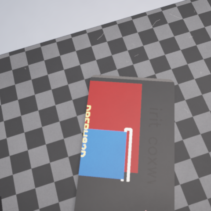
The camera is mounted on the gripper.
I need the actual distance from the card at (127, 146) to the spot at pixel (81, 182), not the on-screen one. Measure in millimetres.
33
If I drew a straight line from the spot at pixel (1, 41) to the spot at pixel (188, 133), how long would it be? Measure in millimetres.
1133
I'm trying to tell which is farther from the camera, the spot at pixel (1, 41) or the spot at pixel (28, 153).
spot at pixel (1, 41)
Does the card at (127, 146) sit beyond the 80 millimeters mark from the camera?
yep
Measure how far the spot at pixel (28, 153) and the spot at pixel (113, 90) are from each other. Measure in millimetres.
65
